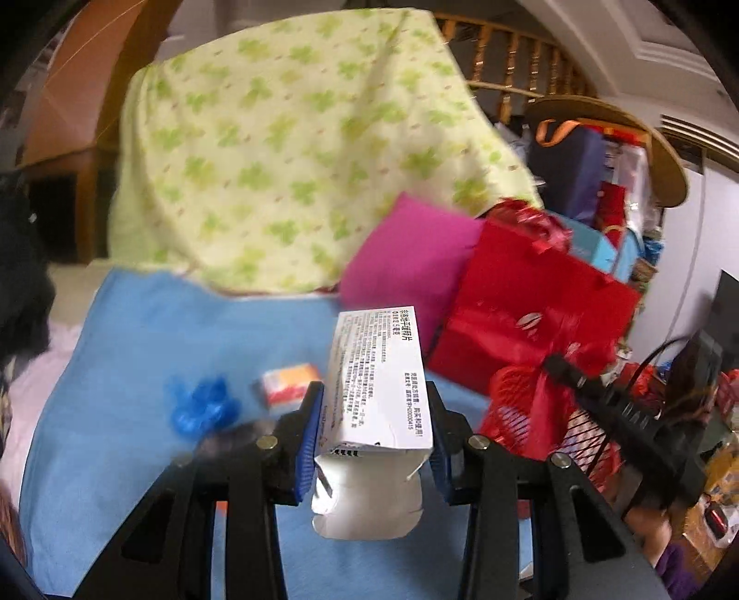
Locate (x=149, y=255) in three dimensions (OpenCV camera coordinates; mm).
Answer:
(-800, -222, 785)

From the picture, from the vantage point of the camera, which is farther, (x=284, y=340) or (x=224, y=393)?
(x=284, y=340)

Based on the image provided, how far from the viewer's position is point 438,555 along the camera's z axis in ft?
0.792

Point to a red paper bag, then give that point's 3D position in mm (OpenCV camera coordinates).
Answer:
(531, 313), at (275, -5, 422)

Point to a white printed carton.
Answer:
[379, 383]

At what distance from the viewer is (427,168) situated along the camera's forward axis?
75.7 centimetres

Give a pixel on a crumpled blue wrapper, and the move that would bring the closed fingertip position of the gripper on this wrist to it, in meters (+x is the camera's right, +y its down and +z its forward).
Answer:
(201, 404), offset (-0.225, 0.084, 0.190)

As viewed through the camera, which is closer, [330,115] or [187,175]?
[187,175]

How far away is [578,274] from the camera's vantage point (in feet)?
1.175

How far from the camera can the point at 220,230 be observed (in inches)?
31.83

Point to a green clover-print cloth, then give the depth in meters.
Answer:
[287,152], 0.882 meters

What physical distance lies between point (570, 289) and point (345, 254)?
78.7 cm

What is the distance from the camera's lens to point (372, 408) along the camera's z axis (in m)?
0.097

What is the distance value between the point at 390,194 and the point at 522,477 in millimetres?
906

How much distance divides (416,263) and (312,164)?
637 mm

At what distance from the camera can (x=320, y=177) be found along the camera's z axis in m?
0.966

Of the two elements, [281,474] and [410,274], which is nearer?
[281,474]

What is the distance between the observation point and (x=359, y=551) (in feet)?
0.779

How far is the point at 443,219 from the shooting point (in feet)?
2.166

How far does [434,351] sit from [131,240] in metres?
1.087

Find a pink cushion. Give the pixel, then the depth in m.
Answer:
[407, 258], 0.638 m

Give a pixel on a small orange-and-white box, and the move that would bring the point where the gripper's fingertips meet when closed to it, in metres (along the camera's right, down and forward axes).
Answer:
(289, 381), offset (-0.119, 0.063, 0.275)

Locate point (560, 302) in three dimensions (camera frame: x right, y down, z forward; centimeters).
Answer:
(31.5, -2.4, 38.9)
